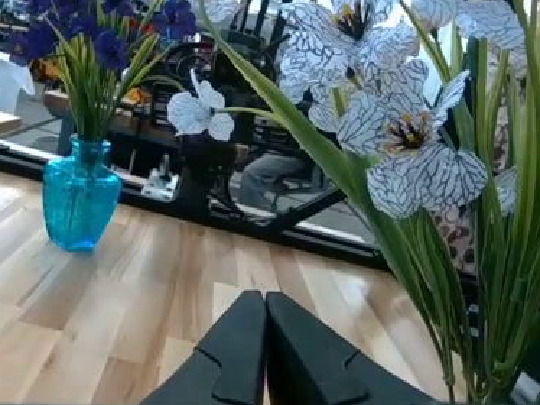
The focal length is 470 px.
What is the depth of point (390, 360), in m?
0.52
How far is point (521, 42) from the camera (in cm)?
12.0
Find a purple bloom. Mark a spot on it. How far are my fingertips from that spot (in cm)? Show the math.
Where the fingertips would meet: at (268, 316), depth ≈ 11.0 cm
Purple bloom: at (109, 44), depth ≈ 44.8 cm
Ahead = object depth - fingertip depth = 44.8 - 11.0 = 33.8 cm
Right of the fingertips ≈ -12.2 cm
Down from the fingertips ≈ -20.2 cm
Straight-line distance = √(ahead² + right² + down²) = √(33.8² + (-12.2)² + (-20.2)²) = 41.2 cm
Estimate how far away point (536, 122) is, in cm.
13.6
